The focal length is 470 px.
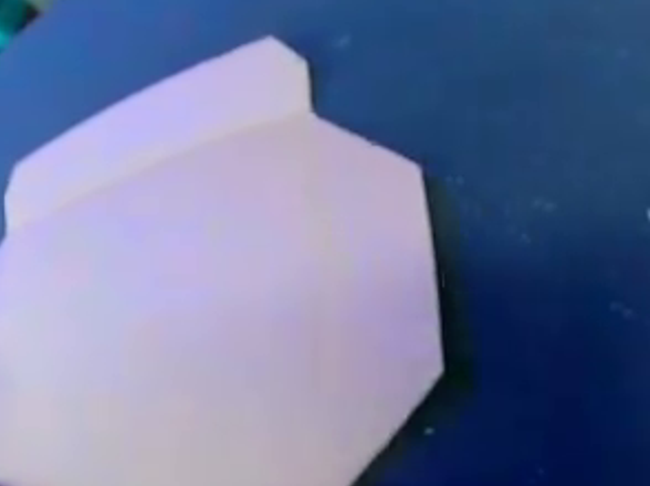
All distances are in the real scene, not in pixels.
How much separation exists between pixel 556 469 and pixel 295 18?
0.638 ft

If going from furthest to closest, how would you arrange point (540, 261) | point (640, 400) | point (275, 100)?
point (275, 100) > point (540, 261) > point (640, 400)

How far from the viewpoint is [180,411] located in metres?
0.140

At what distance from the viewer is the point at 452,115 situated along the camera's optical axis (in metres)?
0.144

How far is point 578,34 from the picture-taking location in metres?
0.139

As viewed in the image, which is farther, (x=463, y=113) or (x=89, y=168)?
(x=89, y=168)

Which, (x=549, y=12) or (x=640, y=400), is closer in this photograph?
(x=640, y=400)

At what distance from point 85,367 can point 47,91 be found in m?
0.213

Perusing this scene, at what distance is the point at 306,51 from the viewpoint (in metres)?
0.178

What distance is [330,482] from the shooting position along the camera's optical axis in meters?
0.114

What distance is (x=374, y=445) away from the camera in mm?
113

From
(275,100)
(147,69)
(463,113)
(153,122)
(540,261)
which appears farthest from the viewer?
(147,69)

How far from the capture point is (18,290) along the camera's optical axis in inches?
7.90

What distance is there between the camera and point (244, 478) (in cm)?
12.4

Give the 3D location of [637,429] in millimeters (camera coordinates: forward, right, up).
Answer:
(92, 82, -42)

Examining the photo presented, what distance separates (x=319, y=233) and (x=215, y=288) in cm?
4.0

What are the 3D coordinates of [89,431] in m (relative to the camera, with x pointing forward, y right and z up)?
(0.153, -0.093, -0.070)

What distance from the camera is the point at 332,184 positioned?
14.7 cm

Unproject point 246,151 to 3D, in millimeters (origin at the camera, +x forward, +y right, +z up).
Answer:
(167, -28, 35)

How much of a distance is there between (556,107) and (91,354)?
191 mm

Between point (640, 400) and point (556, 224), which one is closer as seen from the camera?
point (640, 400)

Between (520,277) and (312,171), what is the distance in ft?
0.240

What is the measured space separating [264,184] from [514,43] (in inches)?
4.08
